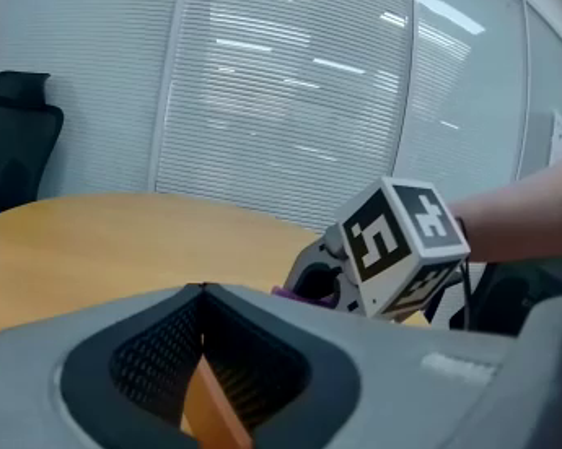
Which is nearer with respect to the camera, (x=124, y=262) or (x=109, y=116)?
(x=124, y=262)

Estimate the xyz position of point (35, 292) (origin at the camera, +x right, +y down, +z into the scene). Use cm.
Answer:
(-36.2, 13.3, 26.6)

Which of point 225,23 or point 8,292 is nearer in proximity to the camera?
point 8,292

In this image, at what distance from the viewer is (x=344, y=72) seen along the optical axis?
100.8cm

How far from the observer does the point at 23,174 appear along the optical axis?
66.8 centimetres

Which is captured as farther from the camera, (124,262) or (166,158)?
(166,158)

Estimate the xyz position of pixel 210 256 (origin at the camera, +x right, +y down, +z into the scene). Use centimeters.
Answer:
(-16.0, 7.8, 57.1)

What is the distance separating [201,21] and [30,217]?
0.994 metres

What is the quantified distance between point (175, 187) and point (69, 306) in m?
0.818

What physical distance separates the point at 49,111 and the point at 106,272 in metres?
0.885

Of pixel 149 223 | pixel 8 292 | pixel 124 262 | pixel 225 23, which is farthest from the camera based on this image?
pixel 225 23

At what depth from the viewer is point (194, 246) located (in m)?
0.587

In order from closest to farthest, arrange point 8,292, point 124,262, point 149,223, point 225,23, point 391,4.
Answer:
point 8,292
point 124,262
point 149,223
point 225,23
point 391,4

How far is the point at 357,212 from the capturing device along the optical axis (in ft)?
0.670

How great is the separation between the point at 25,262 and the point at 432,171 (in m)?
1.660

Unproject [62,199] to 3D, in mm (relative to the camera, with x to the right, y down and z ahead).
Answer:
(-649, -44, 558)

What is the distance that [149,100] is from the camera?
86.1 cm

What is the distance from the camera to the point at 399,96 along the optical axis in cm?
111.5

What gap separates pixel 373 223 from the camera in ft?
0.615

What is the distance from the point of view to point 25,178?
2.212ft

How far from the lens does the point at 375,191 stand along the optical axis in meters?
0.187

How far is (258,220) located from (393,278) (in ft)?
2.430

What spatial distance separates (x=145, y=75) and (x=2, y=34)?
934 millimetres
